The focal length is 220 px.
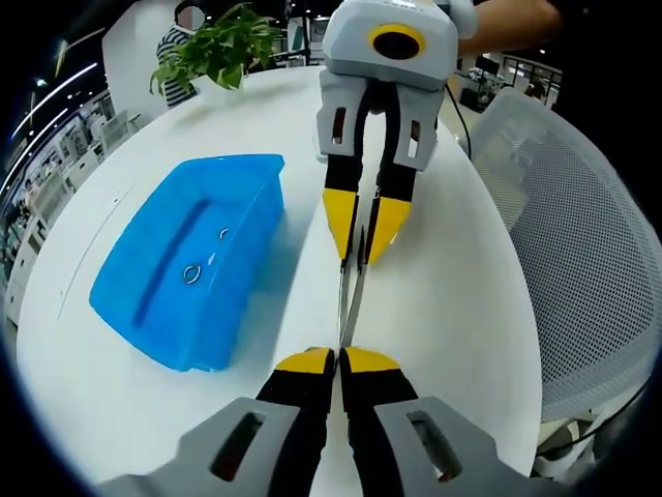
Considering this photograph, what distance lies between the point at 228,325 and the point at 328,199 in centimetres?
10.0

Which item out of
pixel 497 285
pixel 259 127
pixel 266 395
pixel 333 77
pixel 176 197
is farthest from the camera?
pixel 259 127

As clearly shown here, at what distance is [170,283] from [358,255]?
0.162 metres

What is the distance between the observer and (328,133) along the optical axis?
12.5cm

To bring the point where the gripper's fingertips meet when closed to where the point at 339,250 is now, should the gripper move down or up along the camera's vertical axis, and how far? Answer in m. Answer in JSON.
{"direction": "up", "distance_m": 0.058}

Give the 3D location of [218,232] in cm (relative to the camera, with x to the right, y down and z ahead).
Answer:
(-10.7, -1.6, 18.0)

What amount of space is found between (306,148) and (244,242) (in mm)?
201

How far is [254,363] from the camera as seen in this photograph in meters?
0.117

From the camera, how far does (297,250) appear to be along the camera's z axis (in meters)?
0.171

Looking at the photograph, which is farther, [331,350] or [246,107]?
[246,107]

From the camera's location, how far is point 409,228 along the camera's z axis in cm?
18.6

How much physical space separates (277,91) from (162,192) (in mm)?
626

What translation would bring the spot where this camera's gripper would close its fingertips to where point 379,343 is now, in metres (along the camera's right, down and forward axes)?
(0.024, 0.000, 0.011)

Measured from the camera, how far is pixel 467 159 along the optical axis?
0.923 feet

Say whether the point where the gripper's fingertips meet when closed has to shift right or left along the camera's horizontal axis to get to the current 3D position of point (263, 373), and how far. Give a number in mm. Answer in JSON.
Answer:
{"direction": "left", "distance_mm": 48}

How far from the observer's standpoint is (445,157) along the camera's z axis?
0.277 metres

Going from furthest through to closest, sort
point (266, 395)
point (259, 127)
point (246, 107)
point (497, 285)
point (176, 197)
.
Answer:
point (246, 107), point (259, 127), point (176, 197), point (497, 285), point (266, 395)

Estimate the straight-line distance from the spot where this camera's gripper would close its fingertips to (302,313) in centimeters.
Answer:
3.9

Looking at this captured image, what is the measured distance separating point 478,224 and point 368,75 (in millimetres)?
176

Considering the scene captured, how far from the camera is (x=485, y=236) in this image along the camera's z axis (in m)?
0.182

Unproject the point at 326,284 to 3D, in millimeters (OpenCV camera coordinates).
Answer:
(-6, 24, 153)

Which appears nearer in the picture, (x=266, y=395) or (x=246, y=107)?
(x=266, y=395)

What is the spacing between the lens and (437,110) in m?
0.113

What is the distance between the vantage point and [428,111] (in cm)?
11.4

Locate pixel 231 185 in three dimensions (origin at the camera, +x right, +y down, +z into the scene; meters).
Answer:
(-0.101, -0.062, 0.189)

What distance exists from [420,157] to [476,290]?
0.111 m

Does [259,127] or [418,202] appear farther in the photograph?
[259,127]
